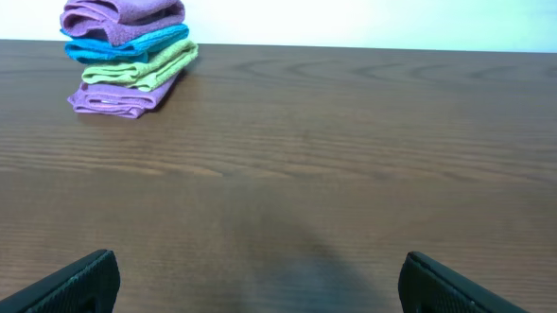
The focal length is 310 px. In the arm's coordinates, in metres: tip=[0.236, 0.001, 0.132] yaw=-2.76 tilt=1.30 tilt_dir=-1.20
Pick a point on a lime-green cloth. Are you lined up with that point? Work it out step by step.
Lime-green cloth: pixel (131, 74)
Spot straight below the gripper: below the picture
Error right in the picture ~ -0.157 m
Error up in the picture ~ 0.316 m
Picture right, in the arm's axes = (cos(yaw), sin(yaw)) = (cos(-2.76), sin(-2.76)) = (-0.928, -0.372)
Picture up, in the arm's axes = (-sin(yaw), cos(yaw)) = (0.372, -0.928)
Move = error right * picture right + error up * picture up = -0.157 * (-0.928, -0.372) + 0.316 * (0.372, -0.928) = (0.263, -0.235) m
Target = tip + move = (0.236, 0.001) + (0.263, -0.235) = (0.499, -0.234) m
Distance to move = sqrt(0.263**2 + (-0.235)**2) = 0.353 m
Lined up (within 0.02 m)? 0.353 >= 0.02, so no
